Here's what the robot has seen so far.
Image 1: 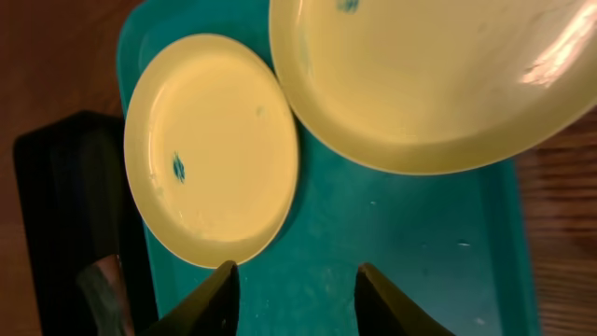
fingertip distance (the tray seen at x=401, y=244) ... 0.12 metres
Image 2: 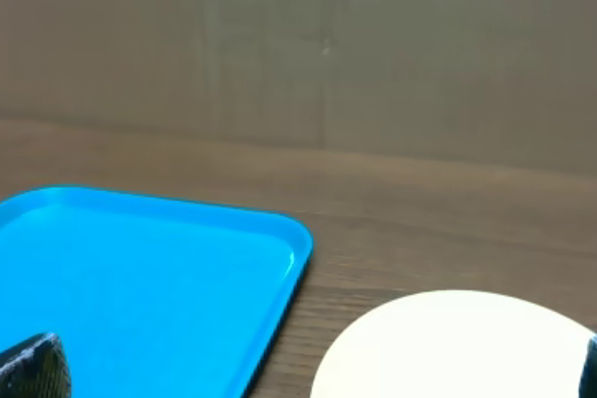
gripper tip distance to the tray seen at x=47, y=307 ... 0.36 metres
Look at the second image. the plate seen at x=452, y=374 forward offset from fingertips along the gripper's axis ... 0.17 metres
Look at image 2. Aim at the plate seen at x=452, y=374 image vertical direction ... down
